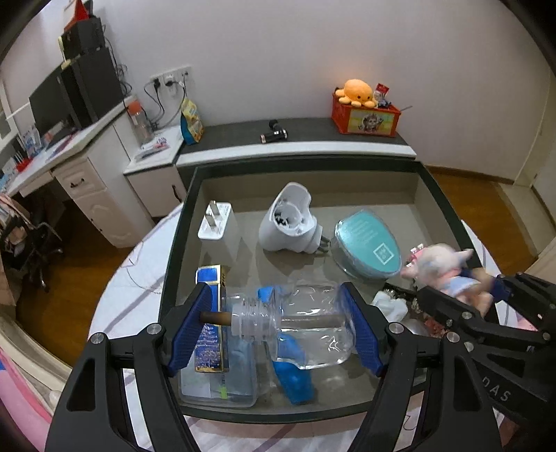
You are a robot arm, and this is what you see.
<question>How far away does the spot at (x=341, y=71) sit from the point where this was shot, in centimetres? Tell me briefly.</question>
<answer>Depth: 86.3 cm.</answer>
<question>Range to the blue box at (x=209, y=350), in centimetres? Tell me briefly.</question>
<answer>11.9 cm.</answer>
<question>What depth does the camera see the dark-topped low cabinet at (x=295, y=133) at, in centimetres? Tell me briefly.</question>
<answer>I'd estimate 96.7 cm.</answer>
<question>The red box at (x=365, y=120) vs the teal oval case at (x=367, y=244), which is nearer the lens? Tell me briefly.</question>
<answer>Closer: the teal oval case</answer>
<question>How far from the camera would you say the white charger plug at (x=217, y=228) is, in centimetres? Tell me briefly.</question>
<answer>Around 17.7 cm.</answer>
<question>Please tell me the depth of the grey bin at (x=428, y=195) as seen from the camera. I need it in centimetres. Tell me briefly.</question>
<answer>Approximately 21.1 cm.</answer>
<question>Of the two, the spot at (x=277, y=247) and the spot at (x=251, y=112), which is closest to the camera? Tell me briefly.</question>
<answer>The spot at (x=277, y=247).</answer>
